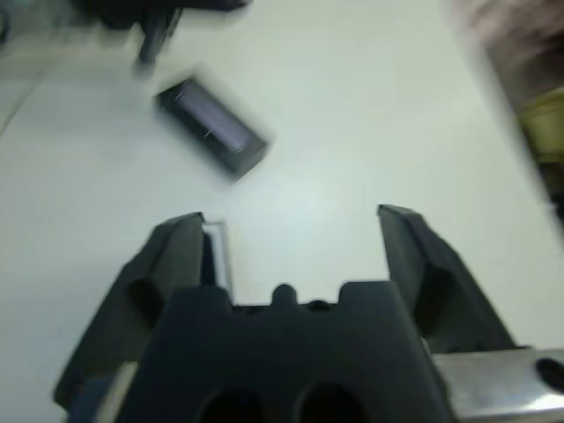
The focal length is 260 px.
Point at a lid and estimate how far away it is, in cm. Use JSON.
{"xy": [211, 129], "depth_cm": 25.9}
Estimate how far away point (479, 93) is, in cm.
51.6
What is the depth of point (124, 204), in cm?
23.2
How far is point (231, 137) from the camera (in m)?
0.26
